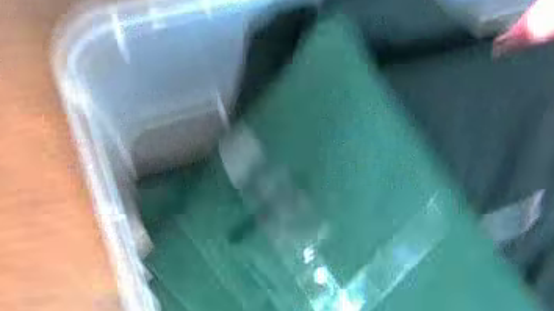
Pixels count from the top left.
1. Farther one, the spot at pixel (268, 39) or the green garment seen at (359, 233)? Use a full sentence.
Of the spot at pixel (268, 39) and the green garment seen at (359, 233), the more distant from the viewpoint is the spot at pixel (268, 39).
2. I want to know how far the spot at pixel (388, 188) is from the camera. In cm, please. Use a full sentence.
Measured from the camera, the spot at pixel (388, 188) is 22.1 centimeters away.
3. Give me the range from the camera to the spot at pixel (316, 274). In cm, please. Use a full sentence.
The depth of the spot at pixel (316, 274) is 21.6 centimeters.
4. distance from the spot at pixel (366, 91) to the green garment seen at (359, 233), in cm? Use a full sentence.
A straight line from the spot at pixel (366, 91) to the green garment seen at (359, 233) would be 6.1 centimeters long.
